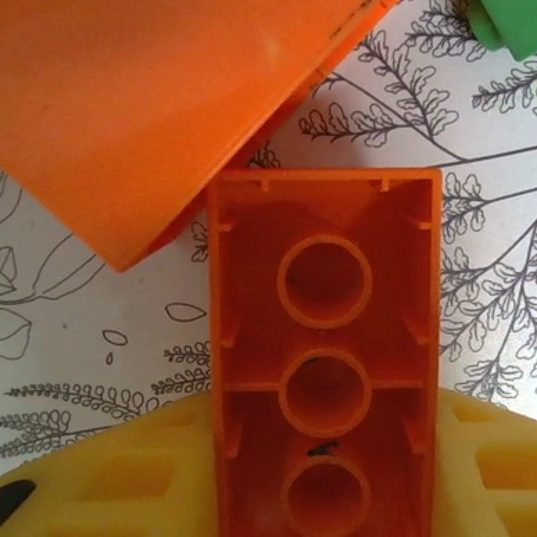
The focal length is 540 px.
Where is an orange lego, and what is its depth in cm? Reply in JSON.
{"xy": [325, 260], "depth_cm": 8.3}
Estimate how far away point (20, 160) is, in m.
0.062
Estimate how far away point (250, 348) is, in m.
0.083
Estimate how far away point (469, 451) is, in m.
0.070
